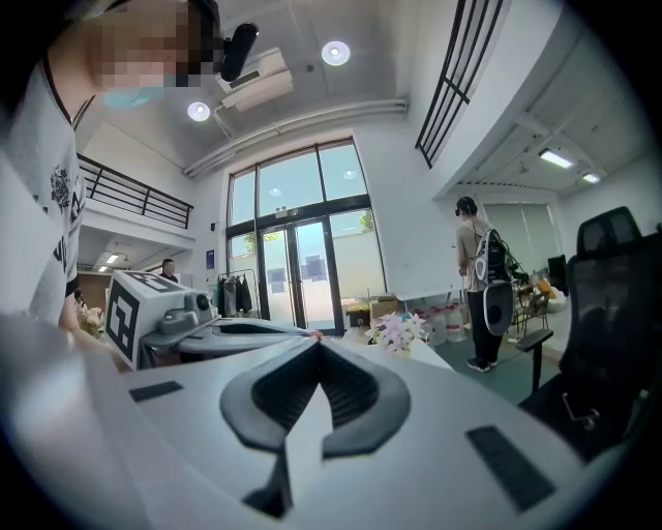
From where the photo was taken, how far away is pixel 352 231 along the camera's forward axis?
3112 mm

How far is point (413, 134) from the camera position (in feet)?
8.87

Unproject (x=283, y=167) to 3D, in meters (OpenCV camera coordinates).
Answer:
(-0.998, -2.477, 3.540)

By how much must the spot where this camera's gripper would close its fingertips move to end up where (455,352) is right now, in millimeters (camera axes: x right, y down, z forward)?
(1673, 1055, 1351)

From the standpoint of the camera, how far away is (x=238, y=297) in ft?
9.28

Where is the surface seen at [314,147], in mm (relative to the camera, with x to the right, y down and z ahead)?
(-205, -2931, 3376)

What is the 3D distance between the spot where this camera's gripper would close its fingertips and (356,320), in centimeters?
268.8

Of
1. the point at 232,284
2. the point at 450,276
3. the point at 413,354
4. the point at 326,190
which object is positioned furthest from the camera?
the point at 326,190

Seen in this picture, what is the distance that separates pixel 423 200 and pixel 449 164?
2.851ft

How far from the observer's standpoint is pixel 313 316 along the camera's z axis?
3.08 meters

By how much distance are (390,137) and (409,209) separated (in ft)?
6.18

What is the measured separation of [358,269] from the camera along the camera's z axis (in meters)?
3.00

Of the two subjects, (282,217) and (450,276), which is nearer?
(450,276)

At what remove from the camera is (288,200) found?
3.40m

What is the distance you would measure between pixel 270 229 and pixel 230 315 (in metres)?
2.03

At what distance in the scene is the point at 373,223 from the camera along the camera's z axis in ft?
9.96

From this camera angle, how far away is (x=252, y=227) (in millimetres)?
3455

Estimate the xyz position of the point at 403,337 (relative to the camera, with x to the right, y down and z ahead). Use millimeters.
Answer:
(253, 231, 431)

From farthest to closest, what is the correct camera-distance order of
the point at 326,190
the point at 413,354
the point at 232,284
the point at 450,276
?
1. the point at 326,190
2. the point at 232,284
3. the point at 450,276
4. the point at 413,354

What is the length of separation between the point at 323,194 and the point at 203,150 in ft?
13.11

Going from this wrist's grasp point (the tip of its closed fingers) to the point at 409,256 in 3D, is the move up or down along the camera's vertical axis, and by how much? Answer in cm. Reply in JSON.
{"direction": "up", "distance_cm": 20.0}

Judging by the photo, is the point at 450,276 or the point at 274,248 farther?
the point at 274,248

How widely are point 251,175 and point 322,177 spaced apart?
78.79 inches

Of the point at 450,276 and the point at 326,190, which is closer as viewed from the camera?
the point at 450,276

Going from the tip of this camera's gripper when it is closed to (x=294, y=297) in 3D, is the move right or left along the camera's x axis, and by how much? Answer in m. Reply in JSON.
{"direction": "left", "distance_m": 0.594}

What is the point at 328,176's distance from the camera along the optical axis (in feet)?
10.81

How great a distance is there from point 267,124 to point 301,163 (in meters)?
1.31
